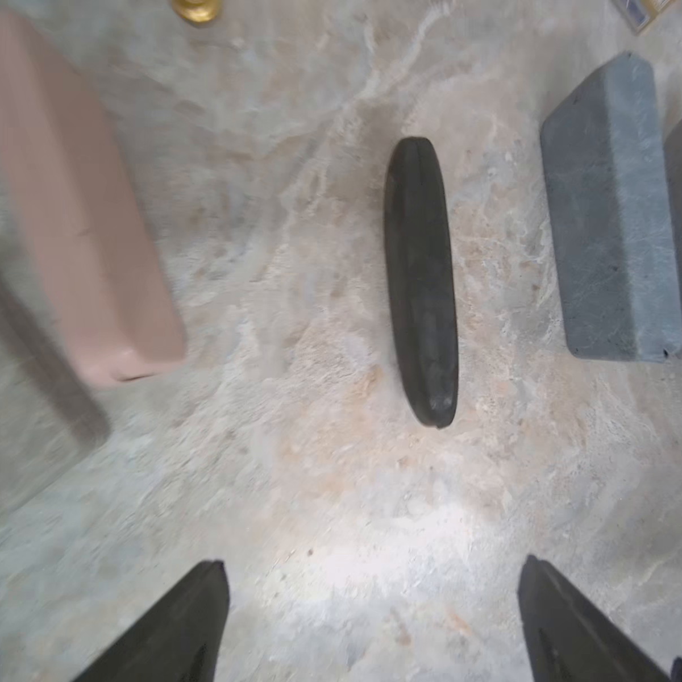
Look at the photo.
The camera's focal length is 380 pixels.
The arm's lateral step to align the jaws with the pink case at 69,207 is 134 mm to the left.
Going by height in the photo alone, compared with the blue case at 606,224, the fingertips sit lower.
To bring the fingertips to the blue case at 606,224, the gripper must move 131 mm to the right, 52 mm up and 163 mm forward.
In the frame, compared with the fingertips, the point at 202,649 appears lower.
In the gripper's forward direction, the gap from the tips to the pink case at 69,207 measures 113 mm.
